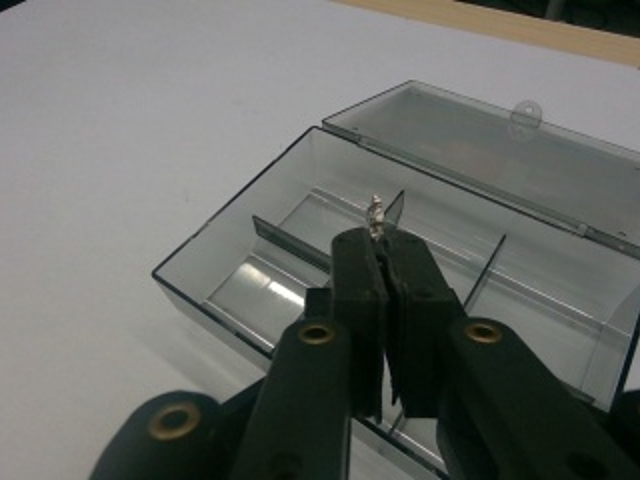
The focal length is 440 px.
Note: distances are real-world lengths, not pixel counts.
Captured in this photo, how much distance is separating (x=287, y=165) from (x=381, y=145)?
0.054 meters

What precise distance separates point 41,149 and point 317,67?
0.749 ft

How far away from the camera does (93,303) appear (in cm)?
24.5

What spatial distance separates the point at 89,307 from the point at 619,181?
12.64 inches

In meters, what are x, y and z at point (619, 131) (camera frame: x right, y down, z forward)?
(0.211, -0.077, 0.296)

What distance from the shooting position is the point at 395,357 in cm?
8.3

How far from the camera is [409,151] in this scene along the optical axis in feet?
0.978

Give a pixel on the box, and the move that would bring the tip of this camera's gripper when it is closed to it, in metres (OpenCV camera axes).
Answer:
(245, 273), offset (-0.055, 0.012, 0.135)

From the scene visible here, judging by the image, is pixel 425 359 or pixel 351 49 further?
pixel 351 49

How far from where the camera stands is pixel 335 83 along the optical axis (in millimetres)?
360

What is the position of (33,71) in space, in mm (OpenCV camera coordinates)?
(-266, -157, 412)

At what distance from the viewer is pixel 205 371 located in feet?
0.705

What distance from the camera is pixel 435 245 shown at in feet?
0.811

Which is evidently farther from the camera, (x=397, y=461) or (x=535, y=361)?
(x=397, y=461)

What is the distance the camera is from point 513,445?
1.95 inches

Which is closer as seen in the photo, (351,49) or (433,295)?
(433,295)

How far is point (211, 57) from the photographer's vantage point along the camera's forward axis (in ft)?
1.322

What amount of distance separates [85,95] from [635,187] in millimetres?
423
